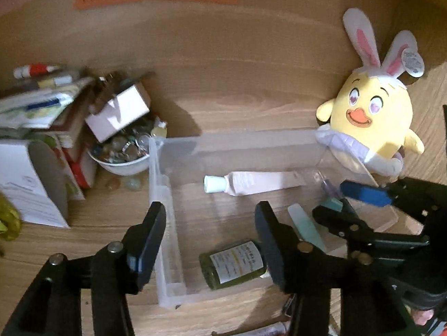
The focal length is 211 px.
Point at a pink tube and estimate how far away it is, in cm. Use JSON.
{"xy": [256, 182], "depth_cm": 27.1}
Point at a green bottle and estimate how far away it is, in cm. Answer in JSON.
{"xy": [235, 265], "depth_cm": 16.1}
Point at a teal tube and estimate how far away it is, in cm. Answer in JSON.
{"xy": [307, 232], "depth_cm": 22.1}
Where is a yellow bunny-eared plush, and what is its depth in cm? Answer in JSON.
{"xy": [372, 124], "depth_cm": 24.4}
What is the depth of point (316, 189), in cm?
28.4
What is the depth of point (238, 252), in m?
0.168
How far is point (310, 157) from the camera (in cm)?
29.7
